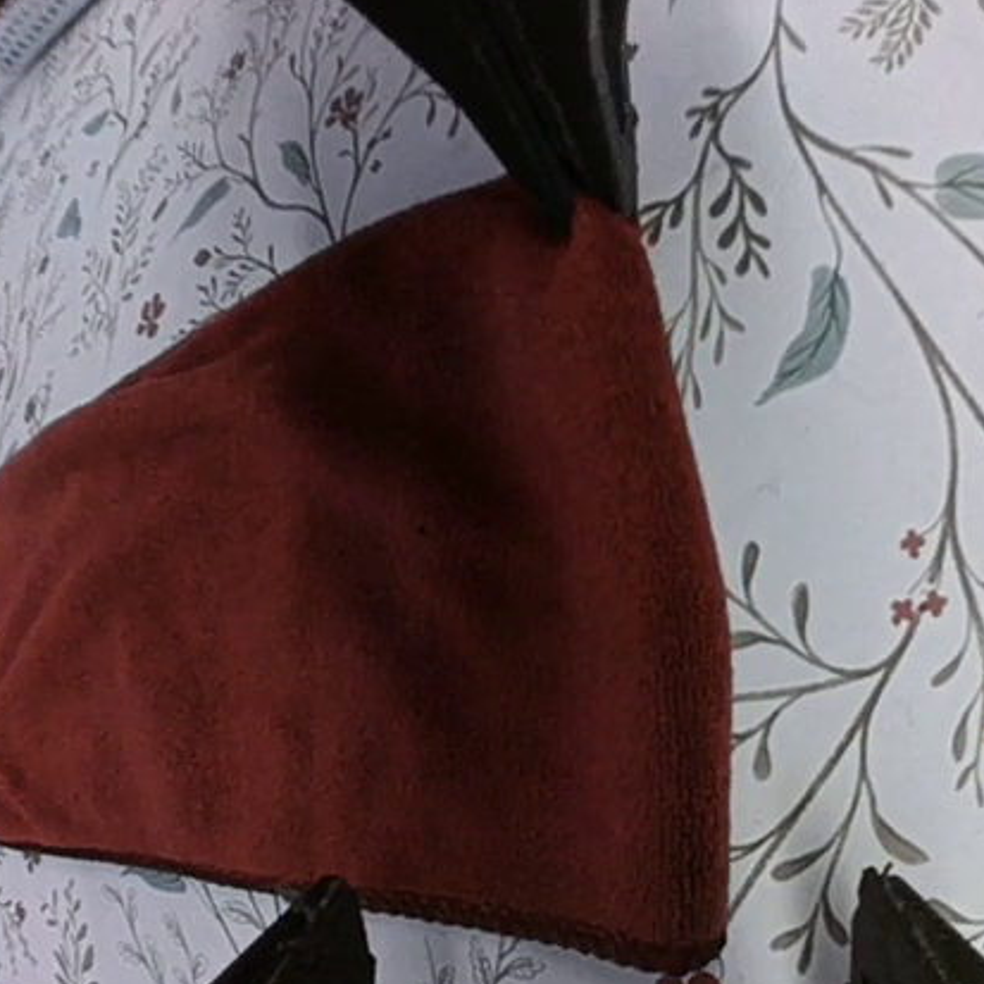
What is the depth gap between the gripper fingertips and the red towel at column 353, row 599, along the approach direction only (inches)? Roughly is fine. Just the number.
3
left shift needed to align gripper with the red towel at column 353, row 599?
yes
